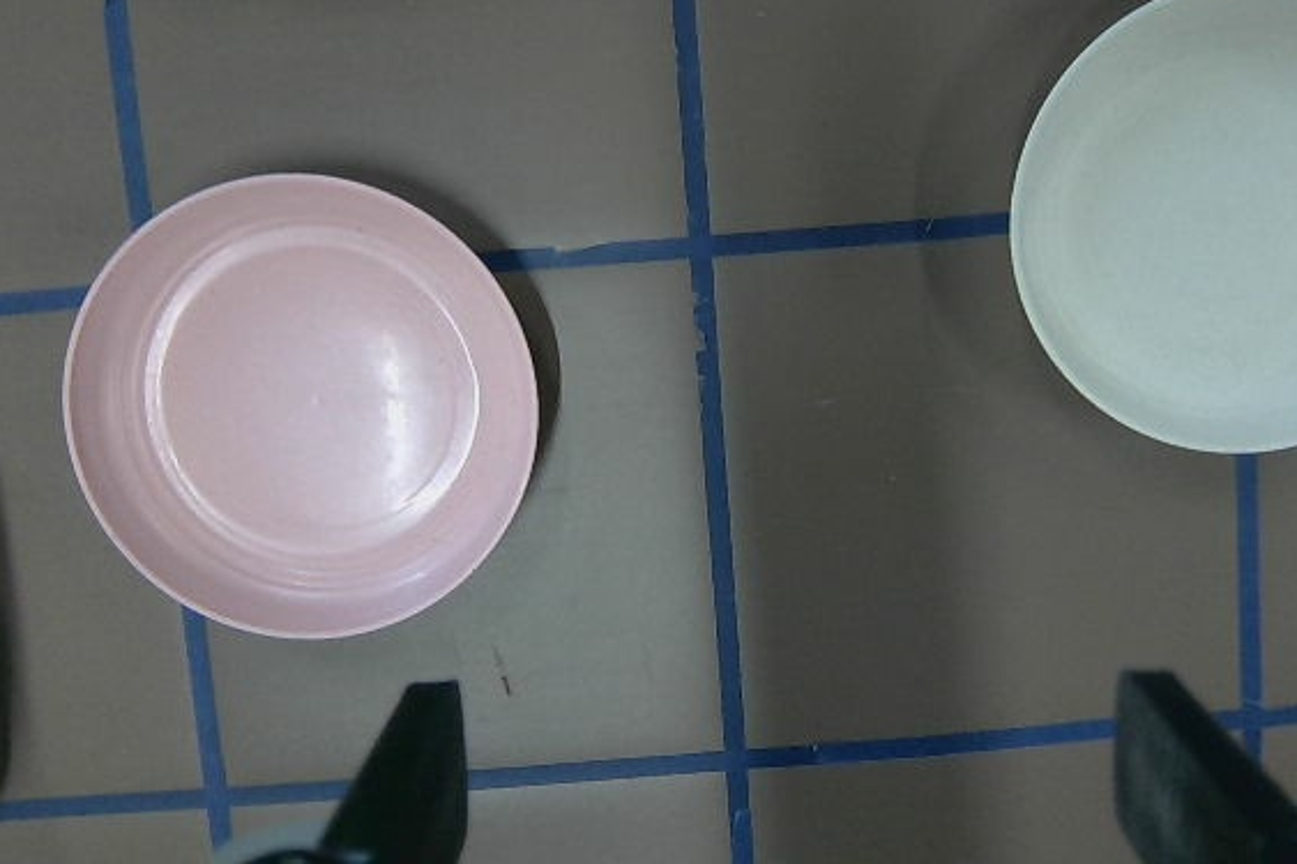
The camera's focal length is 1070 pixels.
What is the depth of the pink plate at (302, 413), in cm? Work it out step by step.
Actual size ≈ 20.6 cm
Opposite edges: (65, 406), (535, 406)
Apparent size = 535 − 65 = 470 px
Depth = focal length × actual size / apparent size = 1070 × 20.6 / 470 = 46.9 cm
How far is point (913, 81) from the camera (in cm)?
47.0
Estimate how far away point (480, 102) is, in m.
0.470
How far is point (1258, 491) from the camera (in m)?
0.493
